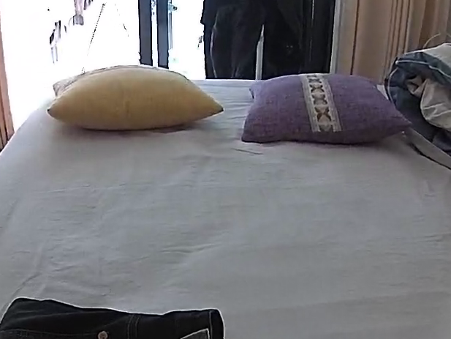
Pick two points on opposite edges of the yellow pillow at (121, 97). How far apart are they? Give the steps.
Actual span ~ 40.6 cm
Edge pixels: (51, 100), (210, 95)
Apparent span = sqrt((210 - 51)**2 + (100 - 95)**2) = 159 px
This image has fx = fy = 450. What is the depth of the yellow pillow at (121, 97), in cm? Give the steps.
Distance from the camera = focal length * actual span / apparent span = 450 * 40.6 / 159 = 114.9 cm
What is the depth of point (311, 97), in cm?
109.8
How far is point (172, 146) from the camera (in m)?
1.02
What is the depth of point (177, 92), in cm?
110.4
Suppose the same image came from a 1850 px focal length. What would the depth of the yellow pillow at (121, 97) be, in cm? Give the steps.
Distance from the camera = focal length * actual span / apparent span = 1850 * 40.6 / 159 = 472.4 cm
